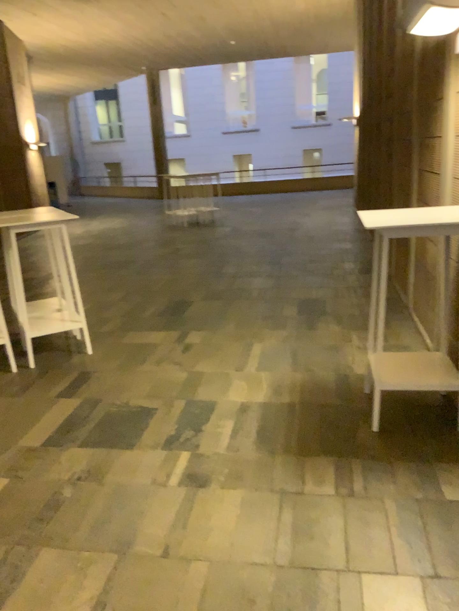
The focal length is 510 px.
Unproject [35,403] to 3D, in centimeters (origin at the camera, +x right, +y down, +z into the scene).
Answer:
(-132, 72, 350)

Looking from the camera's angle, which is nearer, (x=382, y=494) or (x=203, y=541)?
(x=203, y=541)

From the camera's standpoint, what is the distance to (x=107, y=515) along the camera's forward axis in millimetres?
2350

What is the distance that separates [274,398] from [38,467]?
1.49 m

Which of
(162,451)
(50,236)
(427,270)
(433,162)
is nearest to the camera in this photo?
(162,451)

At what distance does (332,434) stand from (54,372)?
2252 mm

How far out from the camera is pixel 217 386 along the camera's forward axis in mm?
3592

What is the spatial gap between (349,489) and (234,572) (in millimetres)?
724

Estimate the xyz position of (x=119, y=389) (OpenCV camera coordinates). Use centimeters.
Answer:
(-78, 65, 365)

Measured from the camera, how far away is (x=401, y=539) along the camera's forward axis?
2098 millimetres

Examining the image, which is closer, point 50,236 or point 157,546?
point 157,546

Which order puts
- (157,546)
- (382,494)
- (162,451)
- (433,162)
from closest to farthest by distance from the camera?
(157,546)
(382,494)
(162,451)
(433,162)

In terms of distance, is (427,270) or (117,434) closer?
(117,434)

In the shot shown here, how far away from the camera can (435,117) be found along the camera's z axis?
3291mm

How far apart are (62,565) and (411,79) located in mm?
4413

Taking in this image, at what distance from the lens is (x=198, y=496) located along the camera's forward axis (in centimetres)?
244

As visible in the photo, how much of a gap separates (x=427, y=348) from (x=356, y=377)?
583 mm

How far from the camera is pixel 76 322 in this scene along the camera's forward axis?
171 inches

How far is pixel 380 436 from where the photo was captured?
2.84m

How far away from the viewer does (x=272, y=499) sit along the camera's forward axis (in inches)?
94.3

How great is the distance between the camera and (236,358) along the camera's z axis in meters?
4.06

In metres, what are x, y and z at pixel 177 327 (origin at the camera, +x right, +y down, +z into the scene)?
(-0.49, 0.27, 4.86)

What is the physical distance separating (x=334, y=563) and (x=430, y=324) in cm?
207
